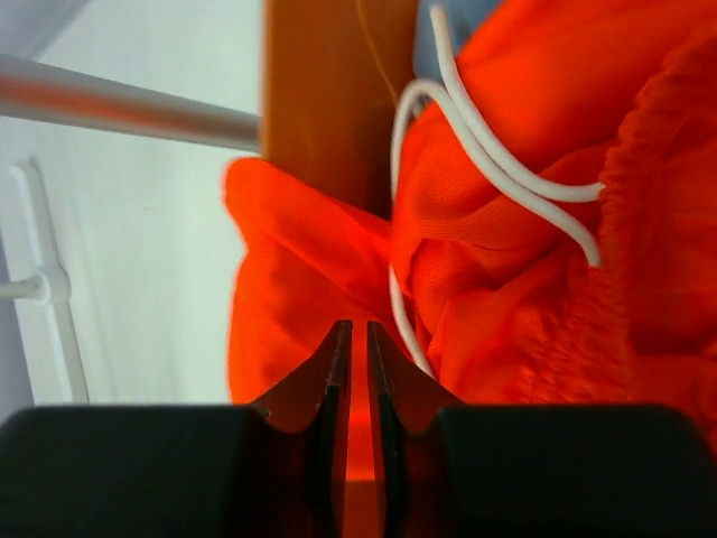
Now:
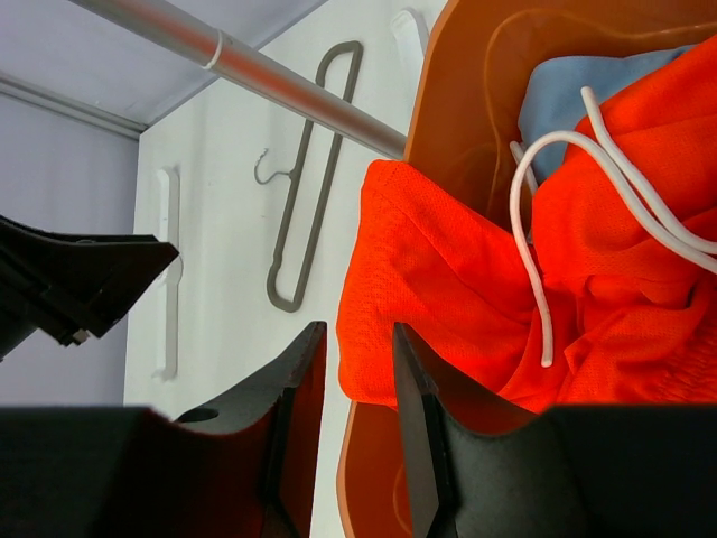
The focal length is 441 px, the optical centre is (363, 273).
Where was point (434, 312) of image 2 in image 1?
hidden
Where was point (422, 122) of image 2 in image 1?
[281, 94]
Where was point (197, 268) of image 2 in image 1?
[87, 278]
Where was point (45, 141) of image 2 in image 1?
out of view
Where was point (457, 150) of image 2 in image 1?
[340, 120]
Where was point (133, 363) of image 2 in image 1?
[43, 393]
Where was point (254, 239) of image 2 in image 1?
[143, 237]
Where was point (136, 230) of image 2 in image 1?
[6, 241]
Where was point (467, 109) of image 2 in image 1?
[344, 61]
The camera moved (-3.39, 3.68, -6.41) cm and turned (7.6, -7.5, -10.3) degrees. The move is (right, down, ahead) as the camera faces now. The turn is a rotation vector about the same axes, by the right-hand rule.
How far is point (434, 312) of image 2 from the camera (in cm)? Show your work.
In image 1: hidden, so can't triangulate
Estimated depth ≈ 25.9 cm
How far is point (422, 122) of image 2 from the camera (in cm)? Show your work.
In image 1: (281, 94)
Lens distortion: small
With the camera's turn undone = (281, 94) rotated by (-7.6, 7.5, 10.3) degrees = (368, 154)
Parallax in x = 368 − 422 = -54 px
Pixels from centre = 368 − 363 = 5 px
Depth = (focal length × move right − pixels from centre × move ahead) ÷ parallax = (441 × (-3.39) − 5 × (-6.41)) ÷ (-54) = (-1494.99 − (-32.05)) ÷ (-54) = -1462.94 ÷ (-54) = 27.1 cm
